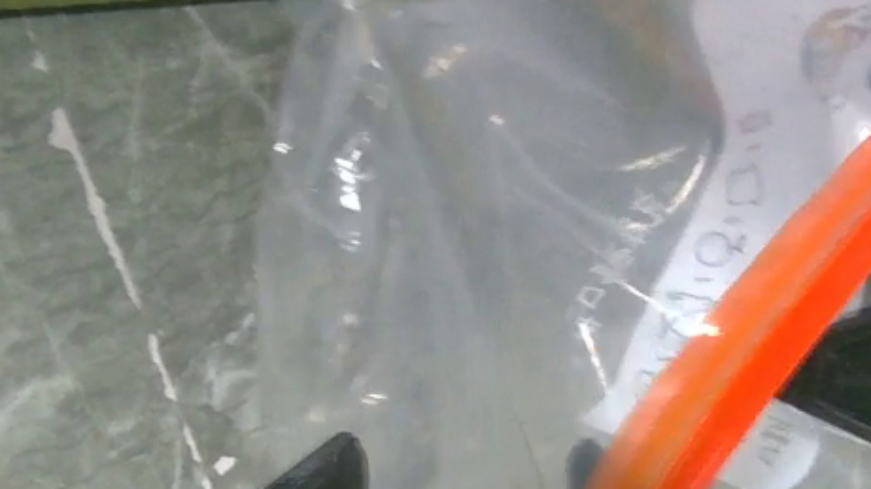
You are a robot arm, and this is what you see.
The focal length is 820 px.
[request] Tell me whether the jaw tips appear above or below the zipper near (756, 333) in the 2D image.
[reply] In the 2D image, the jaw tips are below the zipper near (756, 333).
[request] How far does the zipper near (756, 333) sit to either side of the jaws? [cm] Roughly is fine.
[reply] Best guess: 4 centimetres to the right.
